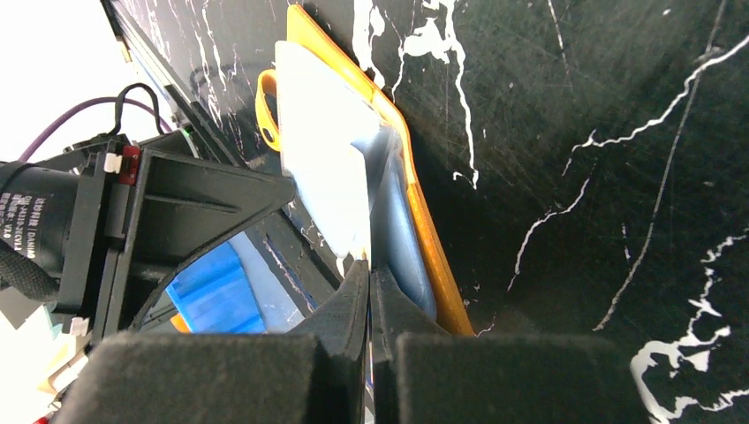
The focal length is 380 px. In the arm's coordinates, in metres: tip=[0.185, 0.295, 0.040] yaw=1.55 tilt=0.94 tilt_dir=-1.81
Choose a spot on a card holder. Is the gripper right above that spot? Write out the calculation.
Card holder: pixel (399, 205)
Spot straight below the gripper: (423, 234)
Offset right in the image ≈ 0.004 m
Offset up in the image ≈ 0.028 m
Image right, in the arm's axes = (cos(yaw), sin(yaw)) = (cos(1.55), sin(1.55)) = (0.021, 1.000)
Image up, in the arm's axes = (-sin(yaw), cos(yaw)) = (-1.000, 0.021)
Move = offset right * image right + offset up * image up = 0.004 * (0.021, 1.000) + 0.028 * (-1.000, 0.021) = (-0.028, 0.005) m
New position = tip + move = (0.185, 0.295) + (-0.028, 0.005) = (0.157, 0.300) m
Length of the move = sqrt((-0.028)^2 + 0.005^2) = 0.028 m
Lined up (within 0.02 m)? 0.028 >= 0.02, so no
